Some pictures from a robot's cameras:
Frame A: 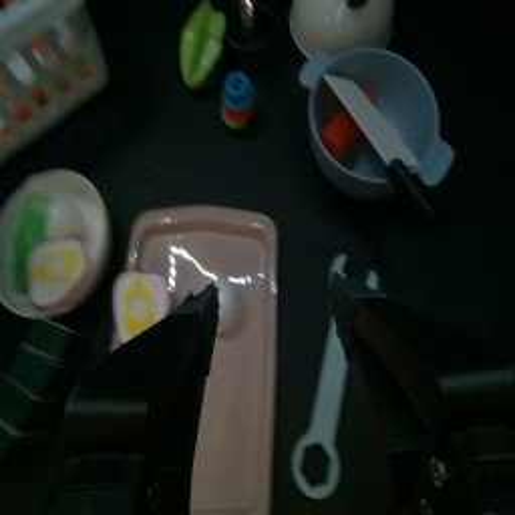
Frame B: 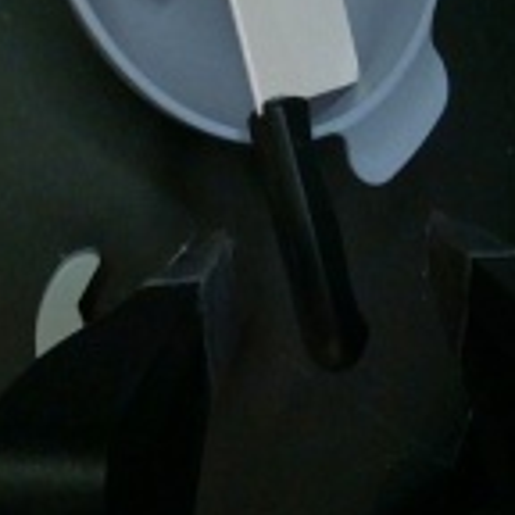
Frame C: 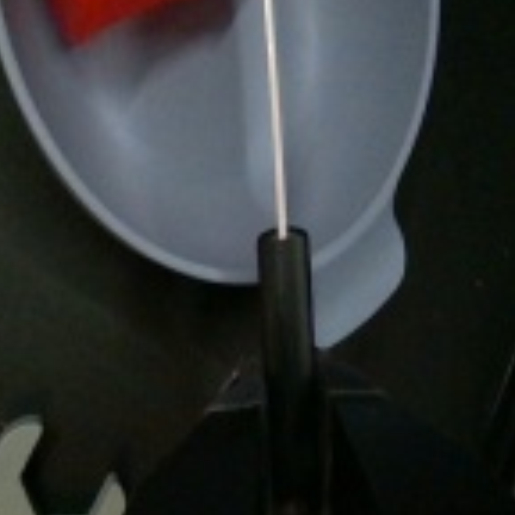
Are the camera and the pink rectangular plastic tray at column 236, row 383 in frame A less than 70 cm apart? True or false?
True

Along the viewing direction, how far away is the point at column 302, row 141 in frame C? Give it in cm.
19.9 cm

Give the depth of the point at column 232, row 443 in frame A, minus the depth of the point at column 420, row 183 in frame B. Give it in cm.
6.0 cm

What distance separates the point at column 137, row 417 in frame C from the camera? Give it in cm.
19.1 cm

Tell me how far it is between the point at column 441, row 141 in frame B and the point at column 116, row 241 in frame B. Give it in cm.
13.4 cm

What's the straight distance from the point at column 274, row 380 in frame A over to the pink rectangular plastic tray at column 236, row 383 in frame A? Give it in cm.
3.7 cm

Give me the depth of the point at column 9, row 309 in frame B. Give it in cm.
19.4 cm

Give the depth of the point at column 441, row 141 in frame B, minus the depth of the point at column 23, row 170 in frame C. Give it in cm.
4.8 cm

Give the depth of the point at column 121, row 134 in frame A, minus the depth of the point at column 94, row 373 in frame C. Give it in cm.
21.7 cm

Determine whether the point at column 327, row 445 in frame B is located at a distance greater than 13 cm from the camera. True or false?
True

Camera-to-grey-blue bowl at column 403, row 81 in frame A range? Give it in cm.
34.2 cm

